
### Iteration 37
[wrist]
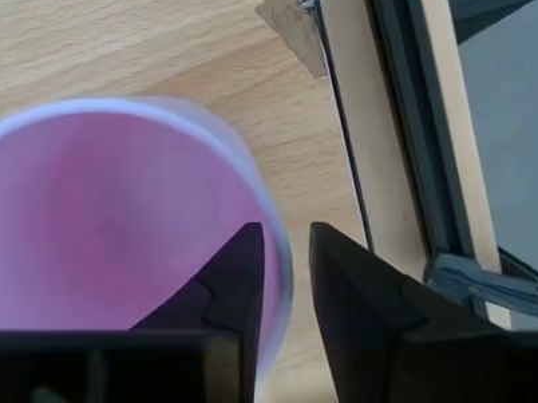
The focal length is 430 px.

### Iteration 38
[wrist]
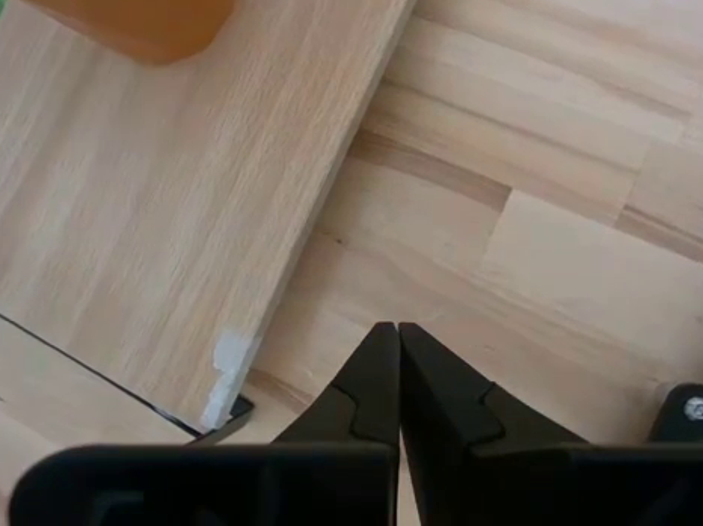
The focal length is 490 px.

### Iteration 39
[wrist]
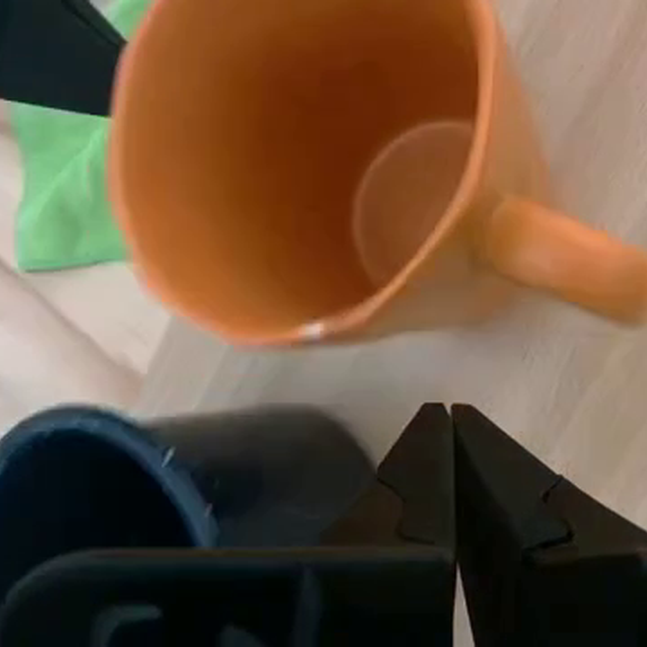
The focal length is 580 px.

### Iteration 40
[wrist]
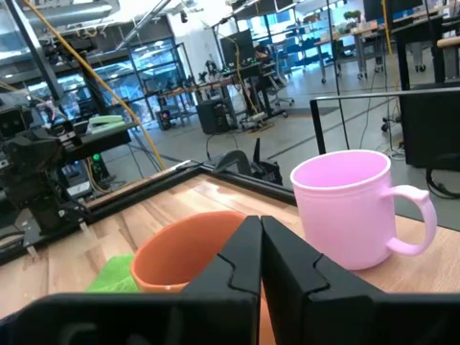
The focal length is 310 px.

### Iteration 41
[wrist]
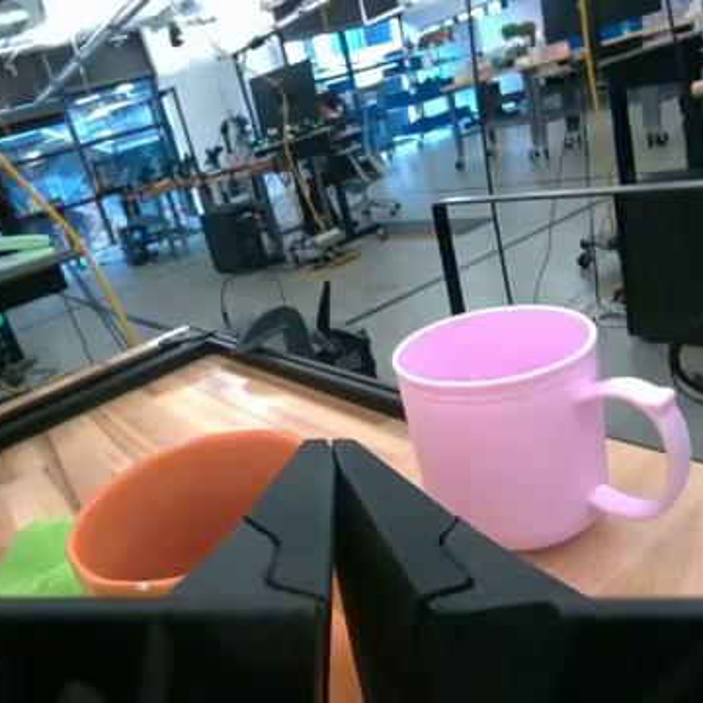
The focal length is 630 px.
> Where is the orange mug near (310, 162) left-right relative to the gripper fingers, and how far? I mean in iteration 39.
39 mm to the left
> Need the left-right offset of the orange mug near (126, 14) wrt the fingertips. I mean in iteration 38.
97 mm to the left
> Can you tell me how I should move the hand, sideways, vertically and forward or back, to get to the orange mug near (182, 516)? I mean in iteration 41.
49 mm to the left, 90 mm down, 116 mm forward
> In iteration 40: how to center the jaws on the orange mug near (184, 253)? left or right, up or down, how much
51 mm to the left, 90 mm down
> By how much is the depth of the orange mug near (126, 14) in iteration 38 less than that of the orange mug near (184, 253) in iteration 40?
69 mm
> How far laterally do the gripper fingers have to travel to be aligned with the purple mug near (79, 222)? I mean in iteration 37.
73 mm to the left
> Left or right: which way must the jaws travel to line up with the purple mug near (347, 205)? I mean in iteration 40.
right
